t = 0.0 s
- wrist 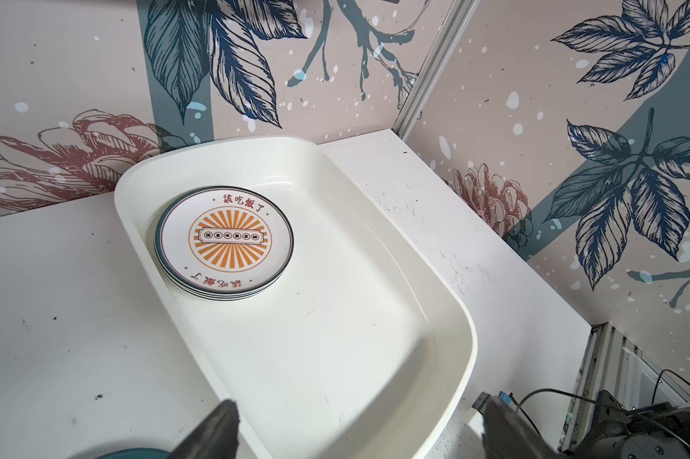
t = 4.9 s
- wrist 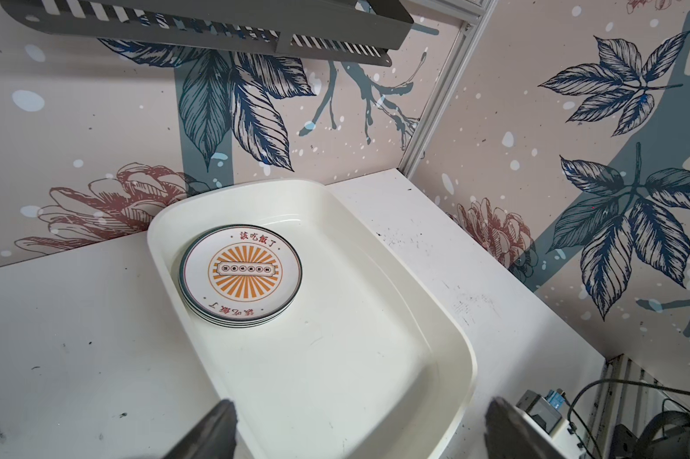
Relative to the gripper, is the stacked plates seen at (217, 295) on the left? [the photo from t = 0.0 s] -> yes
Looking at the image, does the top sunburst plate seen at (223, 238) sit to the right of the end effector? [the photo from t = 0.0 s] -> no
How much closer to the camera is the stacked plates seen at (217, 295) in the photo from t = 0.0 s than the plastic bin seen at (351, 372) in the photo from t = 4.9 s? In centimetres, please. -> 7.7 centimeters
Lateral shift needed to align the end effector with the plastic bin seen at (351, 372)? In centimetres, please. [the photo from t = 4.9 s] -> left by 0.9 centimeters
